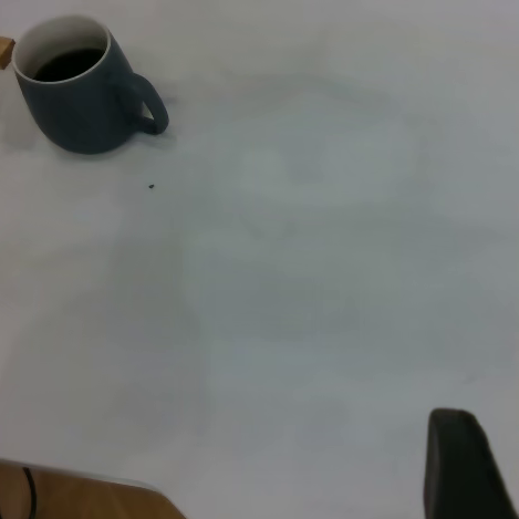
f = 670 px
- In the real world, how wide is the cup near (x=80, y=89) (mm)?
= 98
- Camera distance of the cup near (x=80, y=89) (mm)?
= 550
